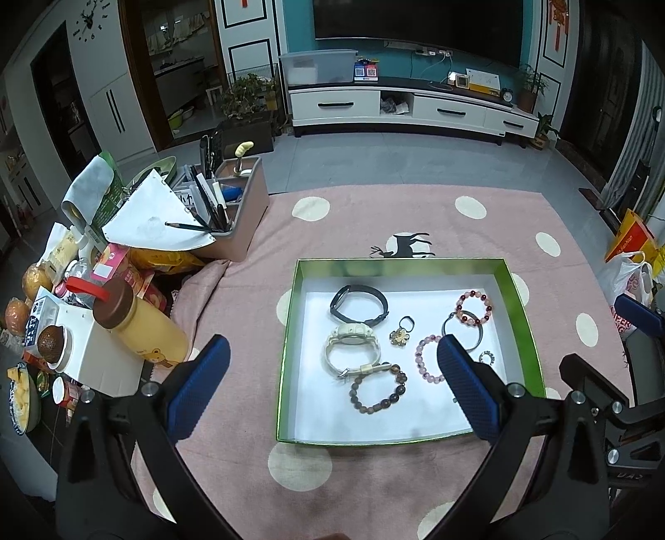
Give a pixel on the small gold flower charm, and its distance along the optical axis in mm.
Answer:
(398, 335), 301 mm

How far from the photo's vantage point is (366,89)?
1369 mm

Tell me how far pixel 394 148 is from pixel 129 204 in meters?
1.559

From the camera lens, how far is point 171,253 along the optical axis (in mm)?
330

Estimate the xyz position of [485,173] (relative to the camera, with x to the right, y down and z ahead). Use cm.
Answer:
(99.2, -58.8, 136.2)

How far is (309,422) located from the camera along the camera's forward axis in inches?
9.67

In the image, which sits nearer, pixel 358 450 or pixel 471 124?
pixel 358 450

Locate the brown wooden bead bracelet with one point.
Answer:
(376, 388)

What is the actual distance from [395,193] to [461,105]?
156.8cm

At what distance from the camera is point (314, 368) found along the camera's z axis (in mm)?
288

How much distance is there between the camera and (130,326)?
21.2 centimetres

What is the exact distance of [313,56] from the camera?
47.31 inches

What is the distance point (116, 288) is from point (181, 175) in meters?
0.297

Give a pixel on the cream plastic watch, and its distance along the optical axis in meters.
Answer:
(352, 344), 0.300 meters

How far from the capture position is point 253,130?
1424 mm

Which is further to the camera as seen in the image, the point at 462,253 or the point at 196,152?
the point at 196,152

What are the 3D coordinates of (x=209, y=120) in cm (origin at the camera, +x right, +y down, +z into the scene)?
(-136.7, -159.2, 227.6)

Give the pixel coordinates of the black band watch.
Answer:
(360, 305)

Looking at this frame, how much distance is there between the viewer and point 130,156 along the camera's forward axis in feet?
6.084

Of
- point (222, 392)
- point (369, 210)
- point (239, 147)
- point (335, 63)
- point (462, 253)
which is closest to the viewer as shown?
point (222, 392)

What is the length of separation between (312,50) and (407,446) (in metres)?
2.112
